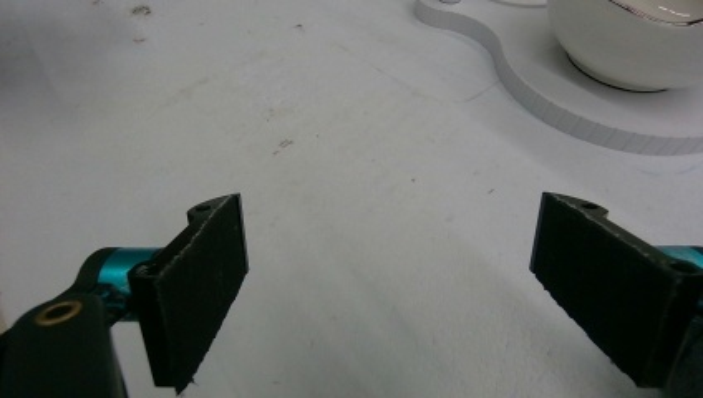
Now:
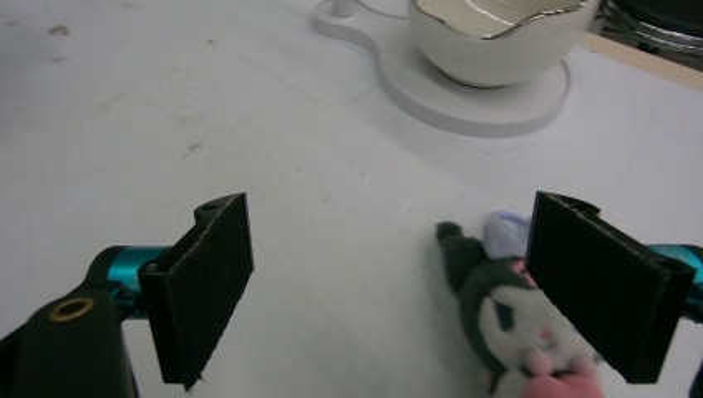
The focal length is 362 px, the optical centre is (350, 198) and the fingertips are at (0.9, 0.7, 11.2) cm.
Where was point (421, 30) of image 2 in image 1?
[567, 12]
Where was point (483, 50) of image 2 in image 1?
[664, 39]
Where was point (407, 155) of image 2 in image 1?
[544, 170]
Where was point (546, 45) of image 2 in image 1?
out of view
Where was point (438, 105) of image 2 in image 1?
[582, 110]
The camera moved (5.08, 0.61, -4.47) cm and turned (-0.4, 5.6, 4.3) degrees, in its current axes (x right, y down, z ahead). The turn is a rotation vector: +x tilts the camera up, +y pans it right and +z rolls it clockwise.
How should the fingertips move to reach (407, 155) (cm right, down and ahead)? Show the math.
Same point in image 1: (544, 170)
Lens distortion: small
Without the rotation = (544, 170) rotated by (0.4, -5.6, -4.3) degrees = (498, 156)
Shift in x = 498 - 407 = 91 px
Pixels from centre = 498 - 350 = 148 px
Depth = (focal length * move right - pixels from centre * move ahead) / shift = (362 * 5.08 - 148 * (-4.47)) / 91 = (1838.96 - (-661.56)) / 91 = 2500.52 / 91 = 27.5 cm
Right of the camera = (x - centre x) * depth / focal length = (407 - 350) * 27.5 / 362 = 4.3 cm
Down from the camera = (y - centre y) * depth / focal length = (155 - 198) * 27.5 / 362 = -3.3 cm
From the fingertips = (right, down, depth) - fingertips = (4.3, -3.3, 27.5) - (0.9, 0.7, 11.2) = (3.4, -4.0, 16.3) cm
Would the fingertips close on that exact spot? no
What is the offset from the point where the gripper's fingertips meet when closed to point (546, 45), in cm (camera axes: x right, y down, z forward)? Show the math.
Same point in image 1: out of view, so can't triangulate
Depth by eye ≈ 24.1 cm
Right of the camera ≈ 13.2 cm
Down from the camera ≈ -10.3 cm
From the fingertips = (right, down, depth) - fingertips = (13.2, -10.3, 24.1) - (0.9, 0.7, 11.2) = (12.3, -11.0, 12.9) cm
Would the fingertips close on that exact spot? no
